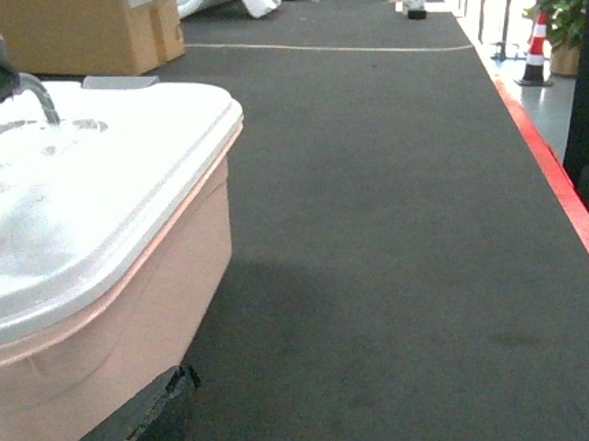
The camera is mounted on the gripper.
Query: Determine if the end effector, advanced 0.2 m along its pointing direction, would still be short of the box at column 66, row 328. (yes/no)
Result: No.
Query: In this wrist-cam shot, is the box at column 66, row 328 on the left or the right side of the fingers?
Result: left
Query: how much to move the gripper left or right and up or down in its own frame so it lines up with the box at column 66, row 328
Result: Left by 0.134 m, then down by 0.071 m.
